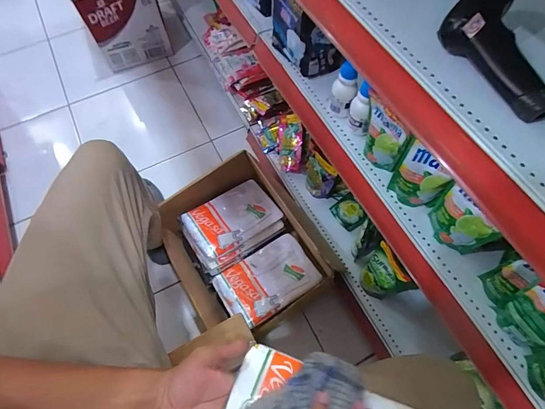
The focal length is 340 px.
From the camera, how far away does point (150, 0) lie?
1166 millimetres

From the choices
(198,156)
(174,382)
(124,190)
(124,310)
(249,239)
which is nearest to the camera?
(174,382)

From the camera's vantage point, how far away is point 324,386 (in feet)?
1.157

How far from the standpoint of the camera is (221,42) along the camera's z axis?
112.9 centimetres

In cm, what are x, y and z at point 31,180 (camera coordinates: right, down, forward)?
(-84.8, -8.5, 118.6)

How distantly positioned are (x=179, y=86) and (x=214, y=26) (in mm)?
312

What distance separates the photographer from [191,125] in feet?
4.845

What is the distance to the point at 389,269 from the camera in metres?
0.688

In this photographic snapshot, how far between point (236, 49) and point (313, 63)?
526 millimetres

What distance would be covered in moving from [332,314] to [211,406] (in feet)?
1.656

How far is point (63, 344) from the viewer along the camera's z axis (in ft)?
1.288

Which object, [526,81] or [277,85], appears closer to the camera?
[526,81]

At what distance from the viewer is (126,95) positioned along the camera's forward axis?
136.6 centimetres

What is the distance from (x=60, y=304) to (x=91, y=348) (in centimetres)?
6.6

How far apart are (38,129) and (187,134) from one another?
1.920ft

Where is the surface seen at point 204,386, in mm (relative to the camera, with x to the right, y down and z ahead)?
(-73, 195, 362)

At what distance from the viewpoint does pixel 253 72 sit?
1.028 metres

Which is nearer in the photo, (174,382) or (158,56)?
(174,382)

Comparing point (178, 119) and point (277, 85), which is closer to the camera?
point (277, 85)

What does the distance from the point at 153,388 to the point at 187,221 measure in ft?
1.729

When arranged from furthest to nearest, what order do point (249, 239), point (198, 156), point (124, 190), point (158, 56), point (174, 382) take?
point (158, 56) → point (198, 156) → point (249, 239) → point (124, 190) → point (174, 382)

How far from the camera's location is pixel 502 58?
0.371m

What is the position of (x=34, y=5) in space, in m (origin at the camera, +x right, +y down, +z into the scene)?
(-1.226, -1.028, 1.740)
